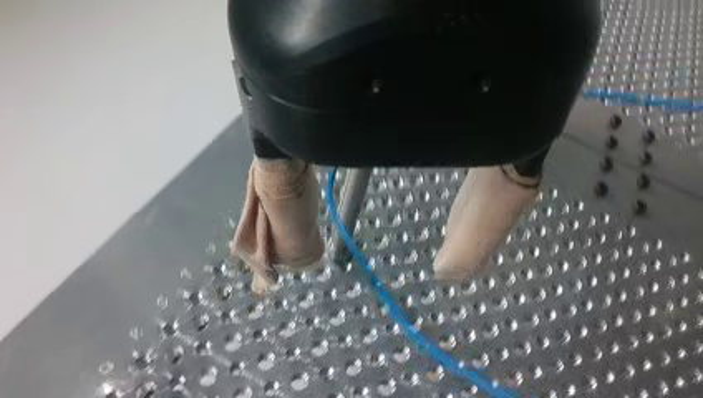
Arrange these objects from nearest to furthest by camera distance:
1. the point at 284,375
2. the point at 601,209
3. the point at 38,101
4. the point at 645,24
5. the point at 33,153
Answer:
the point at 284,375
the point at 33,153
the point at 38,101
the point at 601,209
the point at 645,24

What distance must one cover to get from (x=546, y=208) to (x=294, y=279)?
190 mm

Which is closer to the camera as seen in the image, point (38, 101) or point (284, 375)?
point (284, 375)

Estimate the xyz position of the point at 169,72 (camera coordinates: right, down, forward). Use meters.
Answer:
(-0.138, -0.105, 0.371)

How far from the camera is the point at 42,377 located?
23.4 cm

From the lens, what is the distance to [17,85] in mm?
337

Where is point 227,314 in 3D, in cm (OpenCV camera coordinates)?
(-6.9, 5.3, 26.9)

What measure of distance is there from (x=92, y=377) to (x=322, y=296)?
11.9 centimetres

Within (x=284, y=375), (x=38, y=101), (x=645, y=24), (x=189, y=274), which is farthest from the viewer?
(x=645, y=24)

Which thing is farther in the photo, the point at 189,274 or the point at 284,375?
the point at 189,274

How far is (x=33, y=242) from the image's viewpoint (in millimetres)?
273

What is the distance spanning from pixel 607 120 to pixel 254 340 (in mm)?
351

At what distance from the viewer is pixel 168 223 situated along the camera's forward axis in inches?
11.63

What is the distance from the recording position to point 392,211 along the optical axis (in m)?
0.332

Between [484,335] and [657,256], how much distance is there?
15.4 centimetres

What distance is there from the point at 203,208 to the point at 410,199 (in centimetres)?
13.4

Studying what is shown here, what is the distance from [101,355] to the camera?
0.803 ft

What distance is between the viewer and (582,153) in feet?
1.323

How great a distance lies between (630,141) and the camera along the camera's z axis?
42.3cm

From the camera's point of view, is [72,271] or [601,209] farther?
[601,209]

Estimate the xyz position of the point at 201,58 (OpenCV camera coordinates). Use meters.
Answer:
(-0.119, -0.119, 0.387)

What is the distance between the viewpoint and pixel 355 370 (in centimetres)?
26.4

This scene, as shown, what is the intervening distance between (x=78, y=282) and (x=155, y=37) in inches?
8.46
